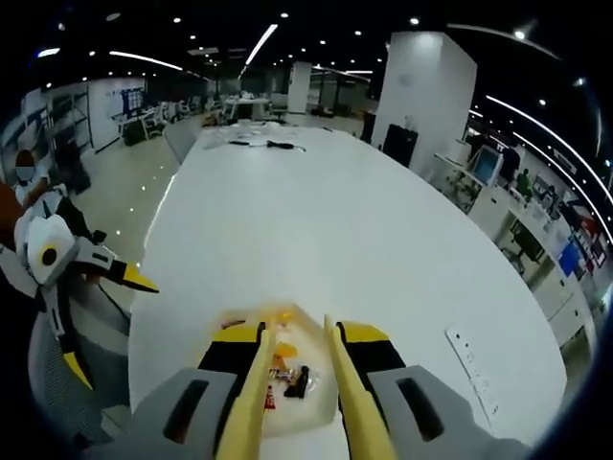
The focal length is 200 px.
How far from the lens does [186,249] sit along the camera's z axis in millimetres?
396

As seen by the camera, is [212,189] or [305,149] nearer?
[212,189]

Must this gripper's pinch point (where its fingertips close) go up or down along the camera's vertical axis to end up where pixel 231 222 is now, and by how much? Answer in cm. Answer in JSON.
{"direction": "up", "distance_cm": 8.5}

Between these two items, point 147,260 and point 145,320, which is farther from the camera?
point 147,260

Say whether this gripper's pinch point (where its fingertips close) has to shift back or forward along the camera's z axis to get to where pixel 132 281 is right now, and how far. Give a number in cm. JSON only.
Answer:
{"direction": "forward", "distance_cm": 3.8}

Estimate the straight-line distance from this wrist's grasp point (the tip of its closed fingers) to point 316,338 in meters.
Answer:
0.18

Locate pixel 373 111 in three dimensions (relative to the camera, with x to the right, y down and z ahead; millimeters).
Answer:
(1224, -2140, 2906)

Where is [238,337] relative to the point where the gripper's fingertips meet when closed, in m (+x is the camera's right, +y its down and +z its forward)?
(-0.041, -0.007, -0.046)

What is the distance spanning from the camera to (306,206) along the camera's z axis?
0.58 metres

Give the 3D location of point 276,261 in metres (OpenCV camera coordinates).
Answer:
(-0.054, 0.054, 0.408)

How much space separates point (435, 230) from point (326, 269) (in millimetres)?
444

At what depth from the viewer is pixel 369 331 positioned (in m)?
0.09

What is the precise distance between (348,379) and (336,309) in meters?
0.30

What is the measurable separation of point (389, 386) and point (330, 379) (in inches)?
9.47

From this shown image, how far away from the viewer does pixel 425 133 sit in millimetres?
2018

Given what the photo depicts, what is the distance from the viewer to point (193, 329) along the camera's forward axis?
0.886ft

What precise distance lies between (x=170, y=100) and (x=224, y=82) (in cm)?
168.6

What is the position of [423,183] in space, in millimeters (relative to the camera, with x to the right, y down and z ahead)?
(645, -272, 918)

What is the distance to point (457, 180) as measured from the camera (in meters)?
2.23

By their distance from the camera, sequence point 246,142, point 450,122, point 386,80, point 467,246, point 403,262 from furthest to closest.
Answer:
point 386,80 → point 450,122 → point 246,142 → point 467,246 → point 403,262

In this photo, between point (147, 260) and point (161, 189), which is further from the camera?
point (161, 189)

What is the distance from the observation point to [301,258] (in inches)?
16.67

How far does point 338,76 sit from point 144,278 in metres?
6.52

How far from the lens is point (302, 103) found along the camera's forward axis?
5.08 meters

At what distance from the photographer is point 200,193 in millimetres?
575

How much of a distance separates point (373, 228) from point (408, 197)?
0.33 metres

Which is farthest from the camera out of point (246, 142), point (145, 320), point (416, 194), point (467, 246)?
point (246, 142)
